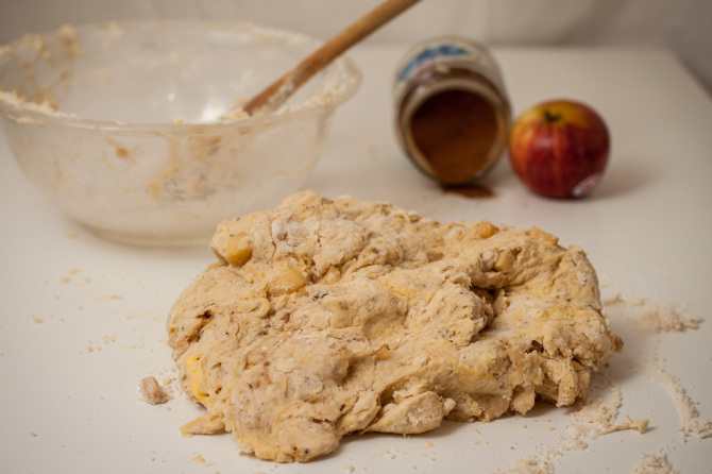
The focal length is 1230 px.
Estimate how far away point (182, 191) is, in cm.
78.1
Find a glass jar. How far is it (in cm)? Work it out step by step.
Pixel: (451, 108)
Endpoints: (439, 37), (463, 183)
Size in the image = sqrt((463 - 439)^2 + (183 - 37)^2) = 148 px
Real size ≈ 11.0 cm
Depth = focal length * real size / size in the image = 1230 * 11.0 / 148 = 91.4 cm
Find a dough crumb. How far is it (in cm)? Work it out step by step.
Pixel: (628, 426)
Endpoints: (600, 432), (648, 422)
Size in the image = sqrt((648 - 600)^2 + (432 - 422)^2) = 49 px
Real size ≈ 2.6 cm
Depth = focal length * real size / size in the image = 1230 * 2.6 / 49 = 65.3 cm
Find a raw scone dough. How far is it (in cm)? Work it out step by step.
Pixel: (378, 325)
Endpoints: (171, 335), (602, 312)
Size in the image = sqrt((602 - 171)^2 + (335 - 312)^2) = 432 px
Real size ≈ 23.1 cm
Depth = focal length * real size / size in the image = 1230 * 23.1 / 432 = 65.8 cm
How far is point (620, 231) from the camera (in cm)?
85.4
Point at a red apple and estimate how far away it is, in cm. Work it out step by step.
Pixel: (559, 148)
Endpoints: (509, 139), (607, 156)
Size in the image = sqrt((607 - 509)^2 + (156 - 139)^2) = 99 px
Real size ≈ 7.1 cm
Depth = focal length * real size / size in the image = 1230 * 7.1 / 99 = 88.2 cm
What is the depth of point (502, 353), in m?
0.643
